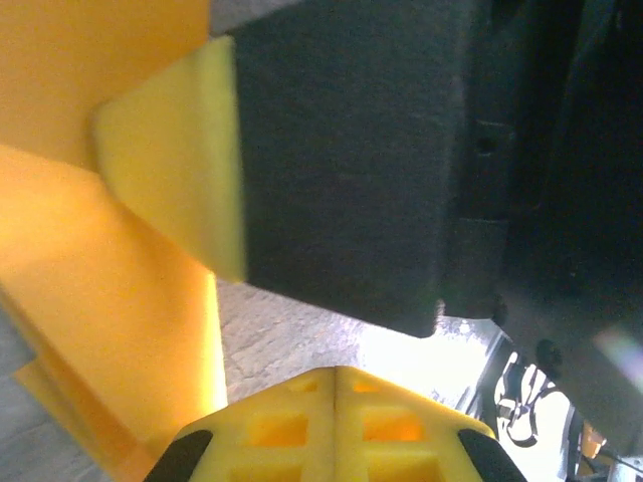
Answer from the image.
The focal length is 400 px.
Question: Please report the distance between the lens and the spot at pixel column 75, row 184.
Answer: Looks like 7.7 centimetres.

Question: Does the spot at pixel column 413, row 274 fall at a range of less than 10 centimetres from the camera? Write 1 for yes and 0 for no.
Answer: 1

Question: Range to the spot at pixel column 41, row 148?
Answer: About 7.2 centimetres.

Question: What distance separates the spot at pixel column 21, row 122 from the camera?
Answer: Estimated at 6.9 centimetres.

